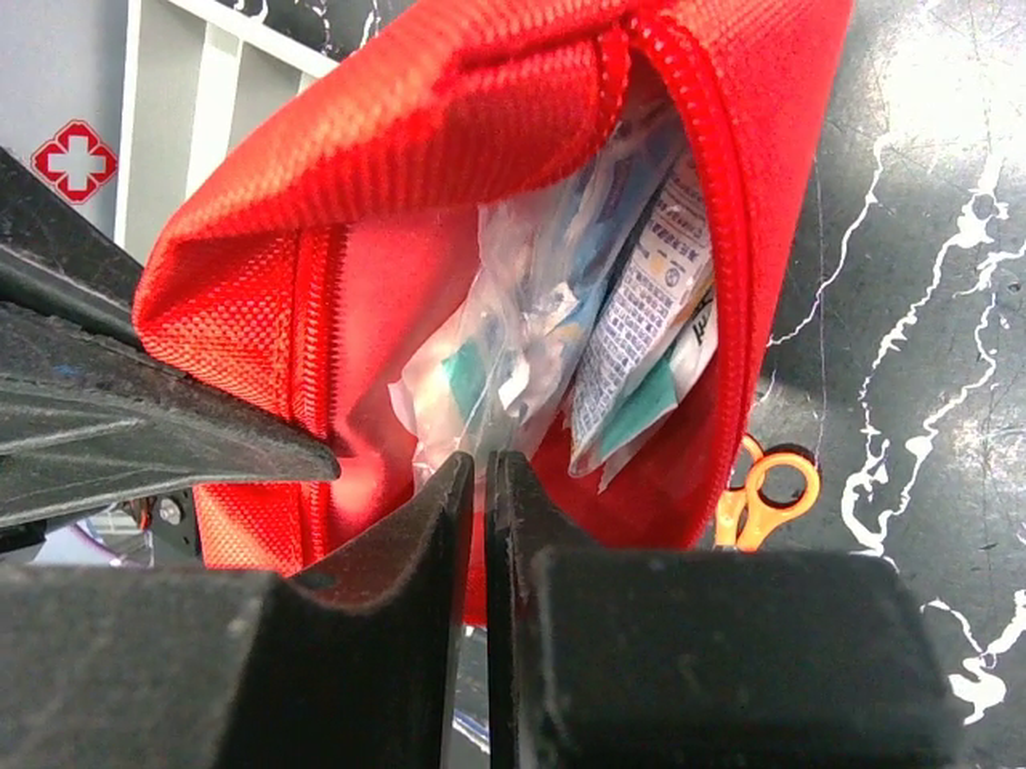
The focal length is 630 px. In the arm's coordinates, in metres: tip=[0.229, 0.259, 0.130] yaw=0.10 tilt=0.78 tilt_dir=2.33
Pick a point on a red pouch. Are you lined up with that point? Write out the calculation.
Red pouch: pixel (297, 281)
Going straight down, the gripper lands at: (641, 362)
Gap right in the picture ≈ -0.005 m
Gap up in the picture ≈ 0.047 m
Picture right, in the arm's axes = (cos(yaw), sin(yaw)) = (cos(0.10), sin(0.10)) = (0.995, 0.100)
Picture up, in the arm's axes = (-sin(yaw), cos(yaw)) = (-0.100, 0.995)
Move = gap right · picture right + gap up · picture up = -0.005 · (0.995, 0.100) + 0.047 · (-0.100, 0.995) = (-0.010, 0.046) m
Target = tip + move = (0.229, 0.259) + (-0.010, 0.046) = (0.219, 0.305) m
Distance to move = √((-0.010)² + 0.046²) = 0.047 m
Lined up (within 0.02 m)? 0.047 ≥ 0.02, so no
